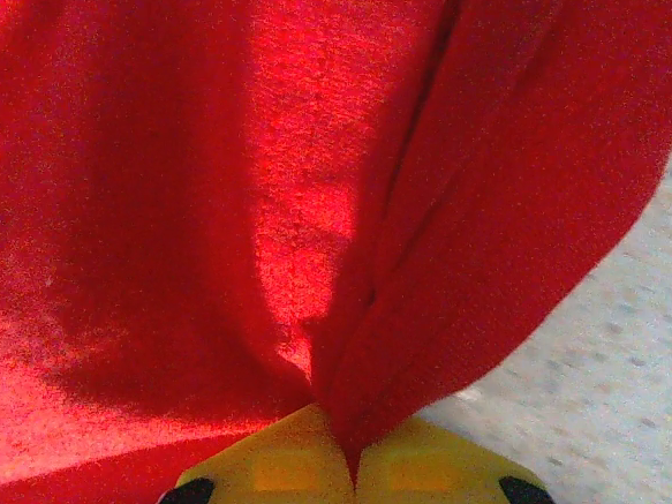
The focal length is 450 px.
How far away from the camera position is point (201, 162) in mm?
93

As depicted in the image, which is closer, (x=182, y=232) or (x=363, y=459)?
(x=363, y=459)

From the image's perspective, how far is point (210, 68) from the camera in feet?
0.29

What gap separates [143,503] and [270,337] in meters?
0.06

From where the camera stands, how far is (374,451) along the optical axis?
0.229 ft

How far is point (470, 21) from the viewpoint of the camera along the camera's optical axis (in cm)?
8.2

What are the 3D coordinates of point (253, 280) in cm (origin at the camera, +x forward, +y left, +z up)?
(9.6, 1.7, -0.6)

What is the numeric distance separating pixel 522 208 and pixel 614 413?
0.182 feet

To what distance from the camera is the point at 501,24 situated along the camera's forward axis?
0.267 ft

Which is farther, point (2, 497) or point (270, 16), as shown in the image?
point (2, 497)

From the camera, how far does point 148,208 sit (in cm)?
9.6

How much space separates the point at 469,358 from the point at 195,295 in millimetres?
60

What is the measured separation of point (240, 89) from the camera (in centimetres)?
8.8

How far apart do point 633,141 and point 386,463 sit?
75mm

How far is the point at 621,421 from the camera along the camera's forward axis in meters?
0.10

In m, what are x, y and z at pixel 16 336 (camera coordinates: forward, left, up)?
(0.101, 0.071, -0.019)

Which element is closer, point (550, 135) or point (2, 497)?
point (550, 135)
